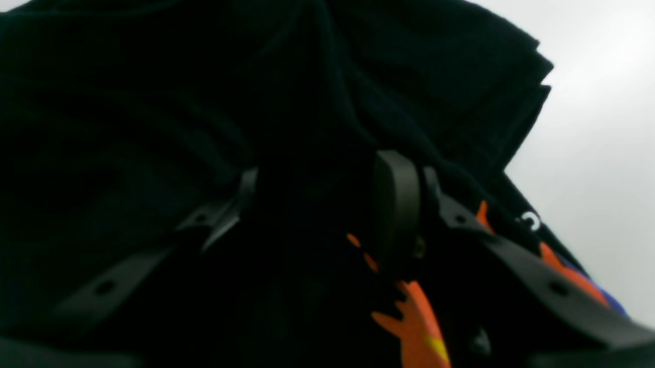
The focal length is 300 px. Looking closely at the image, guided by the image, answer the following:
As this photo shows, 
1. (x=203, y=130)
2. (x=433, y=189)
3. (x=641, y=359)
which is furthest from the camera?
(x=203, y=130)

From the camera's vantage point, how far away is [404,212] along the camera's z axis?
3.27 inches

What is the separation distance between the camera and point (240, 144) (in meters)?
0.120

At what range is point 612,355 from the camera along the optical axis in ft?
0.132

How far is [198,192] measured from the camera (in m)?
0.118

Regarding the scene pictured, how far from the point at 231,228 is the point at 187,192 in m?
0.045

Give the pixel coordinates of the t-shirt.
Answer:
(144, 101)

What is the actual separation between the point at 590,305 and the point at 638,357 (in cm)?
1.3

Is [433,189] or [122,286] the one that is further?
[433,189]

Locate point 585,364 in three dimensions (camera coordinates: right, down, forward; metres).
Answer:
(0.037, 0.026, 0.040)

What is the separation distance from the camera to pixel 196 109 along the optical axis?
0.392 feet

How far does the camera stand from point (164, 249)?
6.9 cm

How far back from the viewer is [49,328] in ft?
0.163

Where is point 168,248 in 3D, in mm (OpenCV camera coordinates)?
(-37, 15, 70)

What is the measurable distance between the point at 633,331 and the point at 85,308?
94 mm

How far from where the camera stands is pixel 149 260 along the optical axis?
66 mm

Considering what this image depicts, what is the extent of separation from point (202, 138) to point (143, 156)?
25 millimetres
